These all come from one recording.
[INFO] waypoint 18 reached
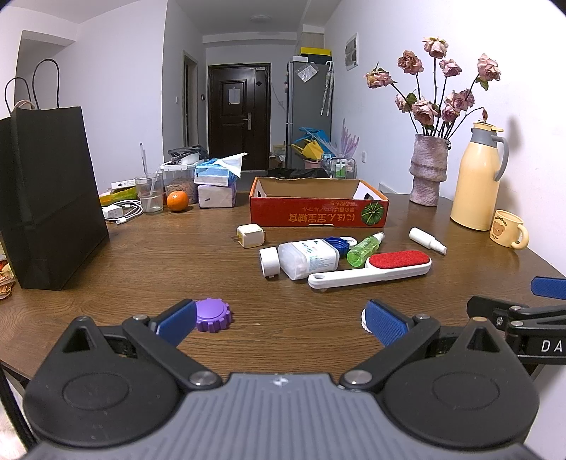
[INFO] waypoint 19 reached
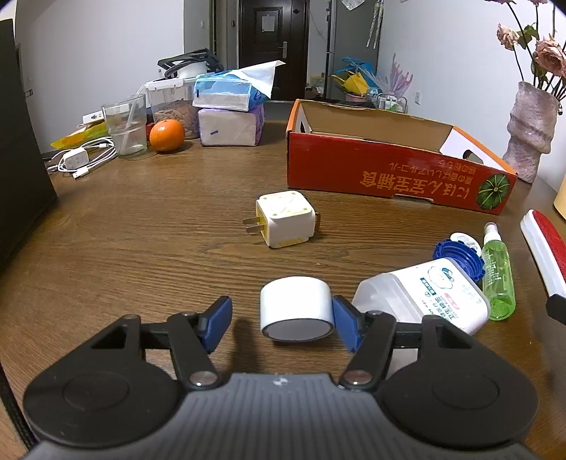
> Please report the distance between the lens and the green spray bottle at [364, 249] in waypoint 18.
45.6 cm
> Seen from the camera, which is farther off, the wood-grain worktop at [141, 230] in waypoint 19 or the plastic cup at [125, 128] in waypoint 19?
the plastic cup
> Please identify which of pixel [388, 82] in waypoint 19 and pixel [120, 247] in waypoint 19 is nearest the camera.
pixel [120, 247] in waypoint 19
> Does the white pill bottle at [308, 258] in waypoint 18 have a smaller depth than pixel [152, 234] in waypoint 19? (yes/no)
no
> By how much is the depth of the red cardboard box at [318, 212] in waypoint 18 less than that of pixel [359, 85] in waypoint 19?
160.6 cm
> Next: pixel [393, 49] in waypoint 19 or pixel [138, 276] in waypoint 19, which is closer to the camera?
pixel [138, 276] in waypoint 19
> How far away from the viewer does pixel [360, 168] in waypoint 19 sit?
28.5 cm
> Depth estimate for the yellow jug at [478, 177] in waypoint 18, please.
57.9 cm
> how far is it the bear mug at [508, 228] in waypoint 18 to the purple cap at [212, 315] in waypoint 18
72.1 cm
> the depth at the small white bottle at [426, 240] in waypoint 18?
51.5 cm
